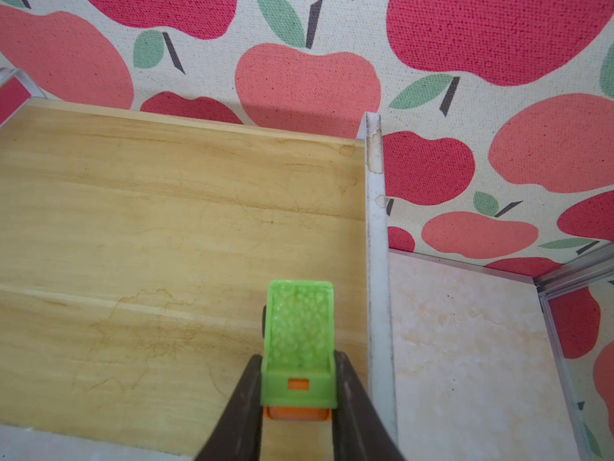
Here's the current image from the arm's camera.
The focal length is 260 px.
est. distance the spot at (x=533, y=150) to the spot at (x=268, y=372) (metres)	0.417
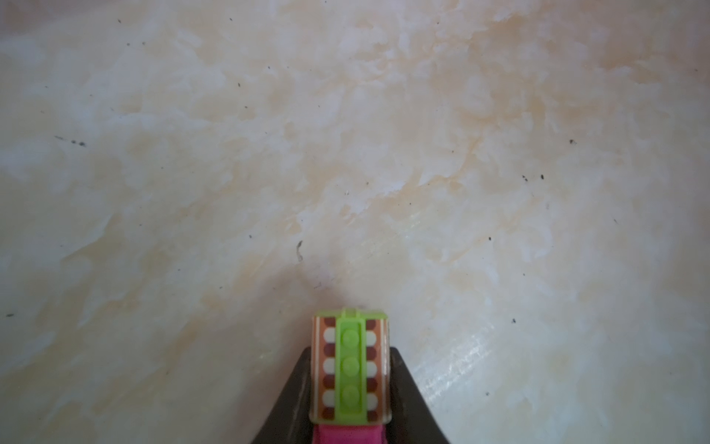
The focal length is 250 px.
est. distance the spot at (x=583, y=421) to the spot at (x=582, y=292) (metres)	0.058
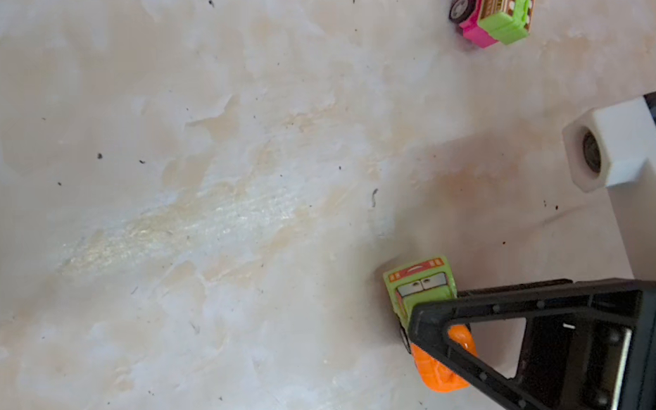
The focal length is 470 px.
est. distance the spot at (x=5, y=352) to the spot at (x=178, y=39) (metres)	0.132
